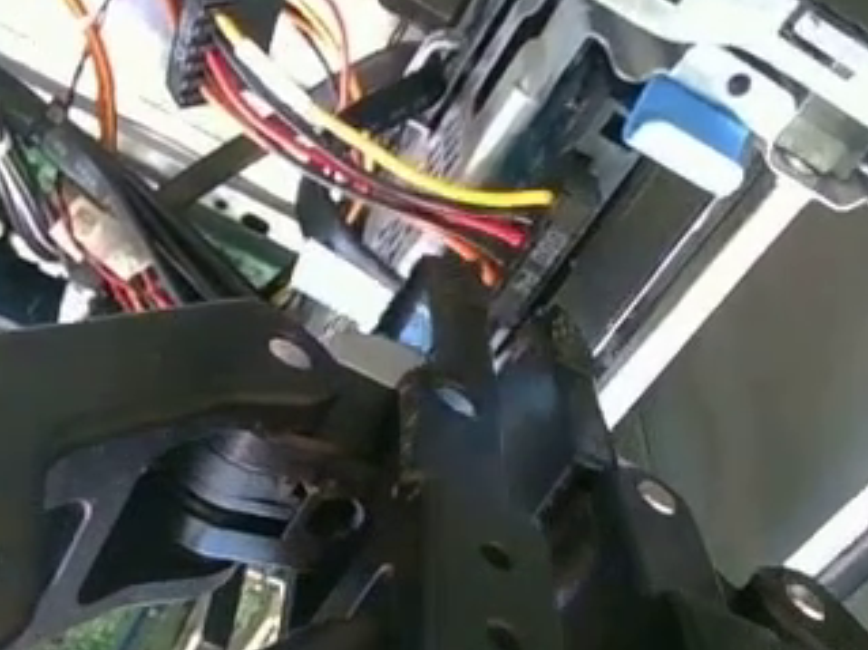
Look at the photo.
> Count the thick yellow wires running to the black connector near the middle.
One
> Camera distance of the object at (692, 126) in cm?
14.2 centimetres
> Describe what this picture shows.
A black gripper reaches into what looks like an open computer case, with colored wires, a black connector and a metal frame with a blue tab.
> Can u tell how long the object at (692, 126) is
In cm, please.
1.7 centimetres
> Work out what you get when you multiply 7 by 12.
Multiplying 7 by 12 gives 84.
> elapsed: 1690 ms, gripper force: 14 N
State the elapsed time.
1690 ms
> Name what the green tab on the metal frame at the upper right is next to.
The tab is blue, not green; it's beside a dark panel.
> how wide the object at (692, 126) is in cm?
1.1 centimetres
